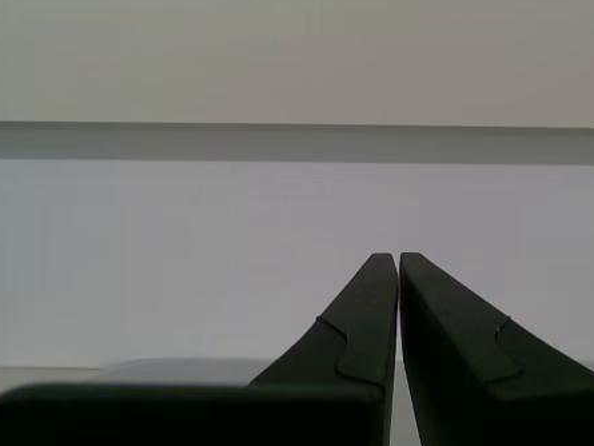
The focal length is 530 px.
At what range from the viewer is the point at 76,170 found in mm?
535

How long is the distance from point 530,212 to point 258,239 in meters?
0.28

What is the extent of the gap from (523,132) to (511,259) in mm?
139

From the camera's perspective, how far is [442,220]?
0.53 metres

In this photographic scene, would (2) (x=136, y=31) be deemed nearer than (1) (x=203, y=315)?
Yes

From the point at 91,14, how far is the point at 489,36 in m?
0.33

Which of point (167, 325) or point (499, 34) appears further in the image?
point (167, 325)

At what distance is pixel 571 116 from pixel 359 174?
20.2 cm

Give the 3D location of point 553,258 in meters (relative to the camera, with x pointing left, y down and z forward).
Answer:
(-0.272, 0.038, 0.540)

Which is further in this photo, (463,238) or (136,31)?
(463,238)

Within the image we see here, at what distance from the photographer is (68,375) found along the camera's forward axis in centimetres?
62.3

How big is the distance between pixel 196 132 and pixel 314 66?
0.14 metres

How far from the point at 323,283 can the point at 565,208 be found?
264 mm

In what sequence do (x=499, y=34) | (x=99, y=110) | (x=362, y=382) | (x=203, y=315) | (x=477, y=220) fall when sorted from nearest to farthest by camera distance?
1. (x=362, y=382)
2. (x=499, y=34)
3. (x=99, y=110)
4. (x=477, y=220)
5. (x=203, y=315)

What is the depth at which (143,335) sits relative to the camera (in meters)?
0.62

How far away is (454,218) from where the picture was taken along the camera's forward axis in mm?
530

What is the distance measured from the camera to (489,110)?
0.44 metres

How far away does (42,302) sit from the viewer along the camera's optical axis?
23.75 inches

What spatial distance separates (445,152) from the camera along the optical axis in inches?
19.75

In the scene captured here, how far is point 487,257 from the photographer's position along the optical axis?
0.55 m

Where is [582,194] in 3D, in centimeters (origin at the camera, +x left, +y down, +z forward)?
(-29.0, -2.9, 50.9)

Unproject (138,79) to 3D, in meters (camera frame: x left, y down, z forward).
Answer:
(0.135, -0.123, 0.455)

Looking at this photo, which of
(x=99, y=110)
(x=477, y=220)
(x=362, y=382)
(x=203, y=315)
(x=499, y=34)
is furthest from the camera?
(x=203, y=315)
